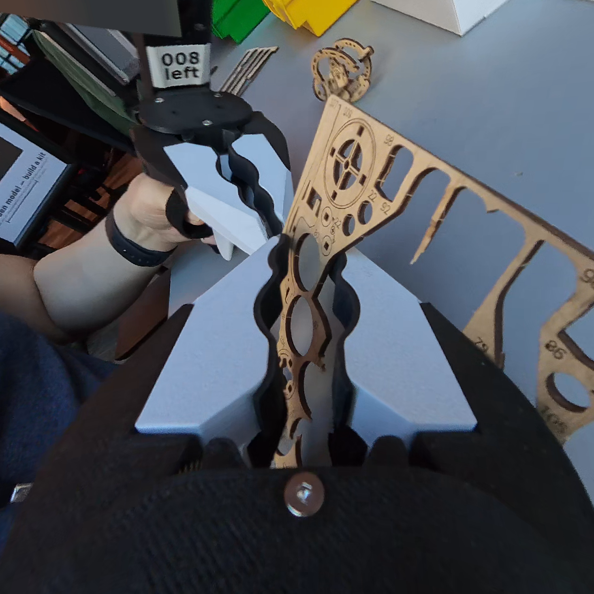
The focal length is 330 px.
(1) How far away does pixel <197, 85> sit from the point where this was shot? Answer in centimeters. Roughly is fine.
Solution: 22
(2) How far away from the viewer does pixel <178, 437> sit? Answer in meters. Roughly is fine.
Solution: 0.07
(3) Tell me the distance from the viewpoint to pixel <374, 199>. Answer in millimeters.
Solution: 102
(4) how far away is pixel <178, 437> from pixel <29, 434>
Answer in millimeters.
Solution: 239
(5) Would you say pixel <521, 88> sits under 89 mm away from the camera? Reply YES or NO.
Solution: NO
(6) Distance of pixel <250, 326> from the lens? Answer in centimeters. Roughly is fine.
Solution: 9
